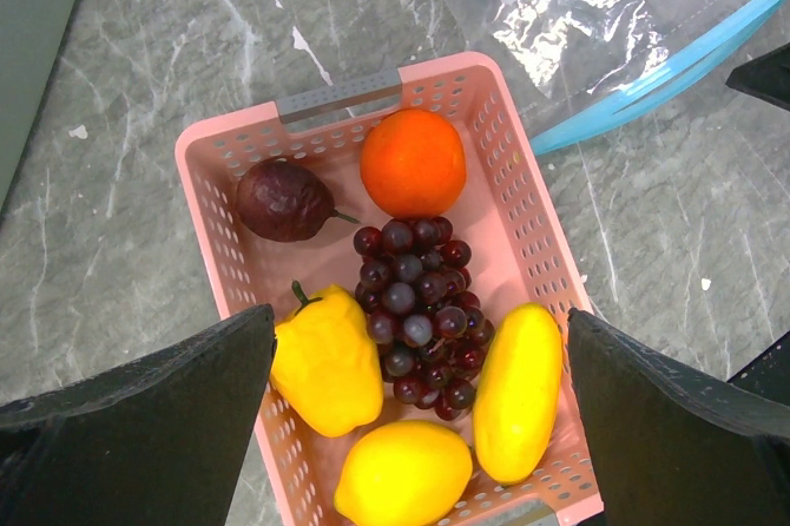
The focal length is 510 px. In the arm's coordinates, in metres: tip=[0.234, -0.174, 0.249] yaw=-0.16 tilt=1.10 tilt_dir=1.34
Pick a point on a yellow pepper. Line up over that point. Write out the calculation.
Yellow pepper: pixel (324, 369)
Spot straight below the gripper: (390, 342)
Error right in the picture ≈ -0.039 m
Error up in the picture ≈ -0.017 m
Picture right, in the arm's axes = (cos(yaw), sin(yaw)) = (cos(-0.16), sin(-0.16)) = (0.987, -0.159)
Picture up, in the arm's axes = (-sin(yaw), cos(yaw)) = (0.159, 0.987)
Move = error right × picture right + error up × picture up = -0.039 × (0.987, -0.159) + (-0.017) × (0.159, 0.987) = (-0.041, -0.011) m
Target = tip + move = (0.234, -0.174) + (-0.041, -0.011) = (0.193, -0.185) m
Length of the move = √((-0.041)² + (-0.011)²) = 0.042 m
Lined up to begin with (within 0.02 m)? 0.042 ≥ 0.02, so no
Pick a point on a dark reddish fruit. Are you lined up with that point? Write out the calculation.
Dark reddish fruit: pixel (283, 201)
Spot straight below the gripper: (390, 342)
Error right in the picture ≈ -0.072 m
Error up in the picture ≈ 0.091 m
Picture right, in the arm's axes = (cos(yaw), sin(yaw)) = (cos(-0.16), sin(-0.16)) = (0.987, -0.159)
Picture up, in the arm's axes = (-sin(yaw), cos(yaw)) = (0.159, 0.987)
Move = error right × picture right + error up × picture up = -0.072 × (0.987, -0.159) + 0.091 × (0.159, 0.987) = (-0.057, 0.101) m
Target = tip + move = (0.234, -0.174) + (-0.057, 0.101) = (0.177, -0.073) m
Length of the move = √((-0.057)² + 0.101²) = 0.116 m
Lined up (within 0.02 m)? 0.116 ≥ 0.02, so no
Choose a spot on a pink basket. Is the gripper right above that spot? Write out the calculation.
Pink basket: pixel (522, 267)
Spot straight below the gripper: (390, 342)
Error right in the picture ≈ 0.102 m
Error up in the picture ≈ 0.061 m
Picture right, in the arm's axes = (cos(yaw), sin(yaw)) = (cos(-0.16), sin(-0.16)) = (0.987, -0.159)
Picture up, in the arm's axes = (-sin(yaw), cos(yaw)) = (0.159, 0.987)
Move = error right × picture right + error up × picture up = 0.102 × (0.987, -0.159) + 0.061 × (0.159, 0.987) = (0.110, 0.044) m
Target = tip + move = (0.234, -0.174) + (0.110, 0.044) = (0.344, -0.130) m
Length of the move = √(0.110² + 0.044²) = 0.118 m
Lined up (within 0.02 m)? 0.118 ≥ 0.02, so no
